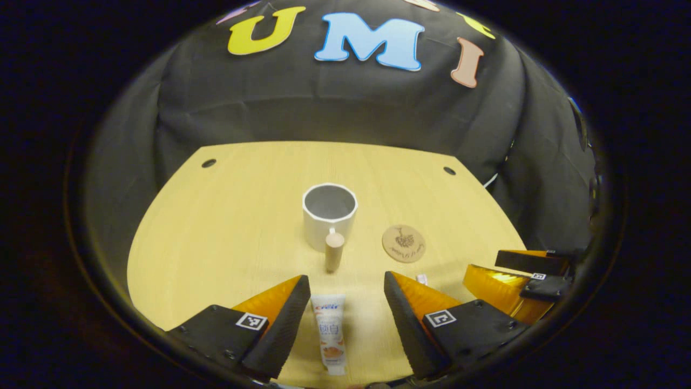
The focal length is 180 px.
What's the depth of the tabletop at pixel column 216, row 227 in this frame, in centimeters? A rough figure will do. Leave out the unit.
24
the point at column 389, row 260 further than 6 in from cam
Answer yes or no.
yes
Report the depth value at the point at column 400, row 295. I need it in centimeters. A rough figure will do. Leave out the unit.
10
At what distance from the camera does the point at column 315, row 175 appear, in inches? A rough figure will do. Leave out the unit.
15
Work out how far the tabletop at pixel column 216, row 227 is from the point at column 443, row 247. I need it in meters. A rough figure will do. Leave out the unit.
0.40
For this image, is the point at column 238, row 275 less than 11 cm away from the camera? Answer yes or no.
no
